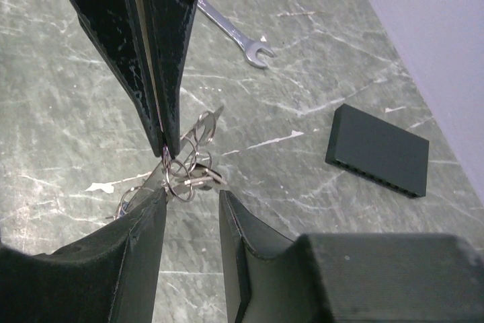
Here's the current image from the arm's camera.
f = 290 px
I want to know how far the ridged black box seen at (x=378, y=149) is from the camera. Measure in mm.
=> 450 millimeters
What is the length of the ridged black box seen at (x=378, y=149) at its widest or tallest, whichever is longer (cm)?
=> 16 centimeters
